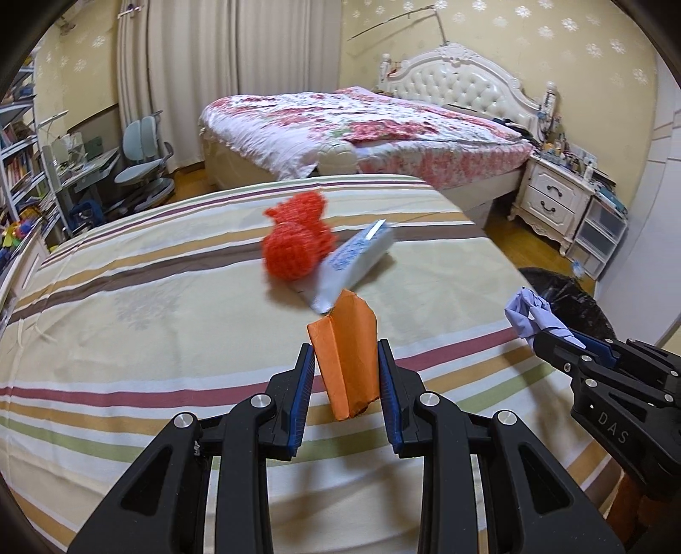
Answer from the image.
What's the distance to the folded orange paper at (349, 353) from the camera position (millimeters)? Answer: 106
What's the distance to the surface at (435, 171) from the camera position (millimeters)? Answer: 804
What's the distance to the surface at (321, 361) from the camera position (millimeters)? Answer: 110
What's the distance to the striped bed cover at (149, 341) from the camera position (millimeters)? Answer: 161
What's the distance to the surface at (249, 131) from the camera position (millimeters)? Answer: 781
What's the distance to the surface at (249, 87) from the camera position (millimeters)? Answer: 1962
